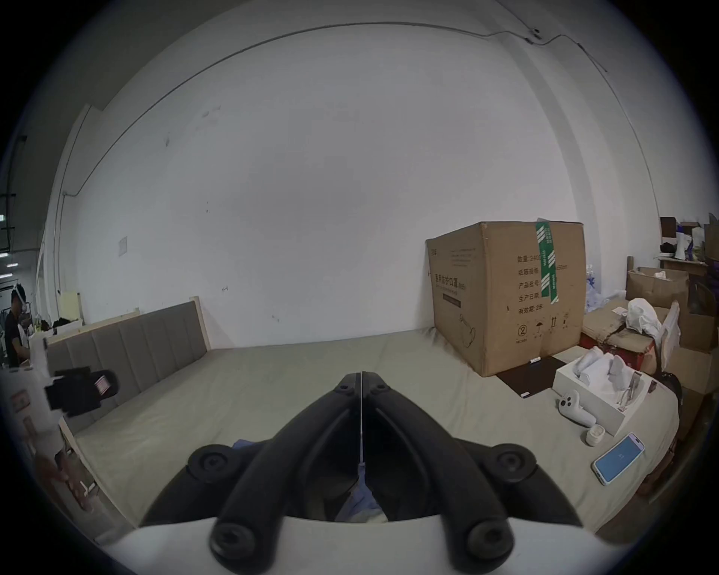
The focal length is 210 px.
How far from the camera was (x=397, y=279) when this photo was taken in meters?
1.173

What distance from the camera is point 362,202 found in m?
1.128

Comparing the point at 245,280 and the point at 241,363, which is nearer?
the point at 241,363

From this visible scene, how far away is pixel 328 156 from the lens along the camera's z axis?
43.15 inches

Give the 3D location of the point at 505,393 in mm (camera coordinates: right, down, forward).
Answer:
(425, 306, 473)

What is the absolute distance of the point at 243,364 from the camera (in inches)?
37.53

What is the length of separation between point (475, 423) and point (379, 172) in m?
1.226

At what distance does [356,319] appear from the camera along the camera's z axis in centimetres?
120.2

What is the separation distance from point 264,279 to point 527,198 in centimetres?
181.3

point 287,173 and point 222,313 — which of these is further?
point 222,313

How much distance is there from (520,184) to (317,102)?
1.471 m

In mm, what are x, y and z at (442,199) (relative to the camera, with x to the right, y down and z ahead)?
(480, -511, 1110)

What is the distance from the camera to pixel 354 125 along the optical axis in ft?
3.490

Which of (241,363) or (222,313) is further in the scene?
(222,313)

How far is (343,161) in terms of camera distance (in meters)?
1.098

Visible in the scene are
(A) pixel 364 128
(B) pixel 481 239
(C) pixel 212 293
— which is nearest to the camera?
(B) pixel 481 239

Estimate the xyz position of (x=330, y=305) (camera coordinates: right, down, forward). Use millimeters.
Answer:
(-162, 100, 1198)

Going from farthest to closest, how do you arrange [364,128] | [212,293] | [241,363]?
[212,293], [364,128], [241,363]

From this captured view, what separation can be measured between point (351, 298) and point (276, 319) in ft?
1.546

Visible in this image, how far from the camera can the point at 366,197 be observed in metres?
1.124

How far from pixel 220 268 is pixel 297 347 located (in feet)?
2.383

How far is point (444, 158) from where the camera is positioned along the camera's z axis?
1.074 meters

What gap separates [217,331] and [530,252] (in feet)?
5.690
